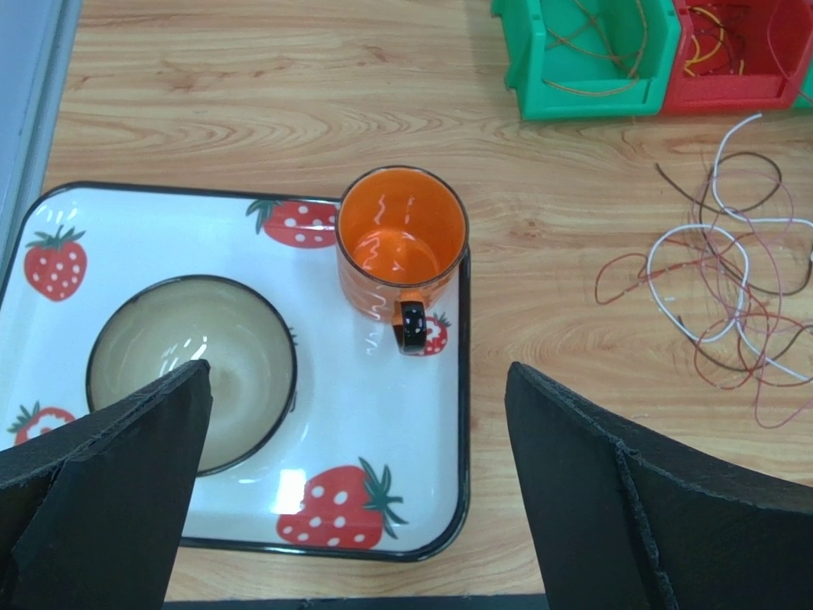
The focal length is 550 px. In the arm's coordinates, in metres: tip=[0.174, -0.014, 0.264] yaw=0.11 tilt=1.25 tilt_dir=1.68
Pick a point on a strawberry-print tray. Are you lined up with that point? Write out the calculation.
Strawberry-print tray: at (372, 446)
Going straight down, the gripper lands at: (353, 470)
Error right in the image ≈ 0.013 m
Error up in the image ≈ 0.018 m
Image right, in the arm's axes = (cos(yaw), sin(yaw)) = (cos(0.11), sin(0.11)) = (0.994, 0.110)
Image up, in the arm's axes = (-sin(yaw), cos(yaw)) = (-0.110, 0.994)
Move = error right × image right + error up × image up = 0.013 × (0.994, 0.110) + 0.018 × (-0.110, 0.994) = (0.011, 0.019) m
Goal = tip + move = (0.174, -0.014) + (0.011, 0.019) = (0.185, 0.005) m
Distance to move = √(0.011² + 0.019²) = 0.022 m
Lined up (within 0.02 m)? 0.022 ≥ 0.02, so no
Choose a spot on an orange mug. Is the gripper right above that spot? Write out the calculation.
Orange mug: at (402, 242)
Going straight down, the gripper lands at: (353, 470)
Error right in the image ≈ 0.037 m
Error up in the image ≈ 0.176 m
Image right, in the arm's axes = (cos(yaw), sin(yaw)) = (cos(0.11), sin(0.11)) = (0.994, 0.110)
Image up, in the arm's axes = (-sin(yaw), cos(yaw)) = (-0.110, 0.994)
Move = error right × image right + error up × image up = 0.037 × (0.994, 0.110) + 0.176 × (-0.110, 0.994) = (0.017, 0.179) m
Goal = tip + move = (0.174, -0.014) + (0.017, 0.179) = (0.191, 0.165) m
Distance to move = √(0.017² + 0.179²) = 0.180 m
Lined up (within 0.02 m)? 0.180 ≥ 0.02, so no
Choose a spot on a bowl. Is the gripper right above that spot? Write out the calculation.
Bowl: at (235, 390)
Going straight down, the gripper lands at: (353, 470)
Error right in the image ≈ -0.081 m
Error up in the image ≈ 0.049 m
Image right, in the arm's axes = (cos(yaw), sin(yaw)) = (cos(0.11), sin(0.11)) = (0.994, 0.110)
Image up, in the arm's axes = (-sin(yaw), cos(yaw)) = (-0.110, 0.994)
Move = error right × image right + error up × image up = -0.081 × (0.994, 0.110) + 0.049 × (-0.110, 0.994) = (-0.086, 0.040) m
Goal = tip + move = (0.174, -0.014) + (-0.086, 0.040) = (0.088, 0.026) m
Distance to move = √((-0.086)² + 0.040²) = 0.095 m
Lined up (within 0.02 m)? 0.095 ≥ 0.02, so no
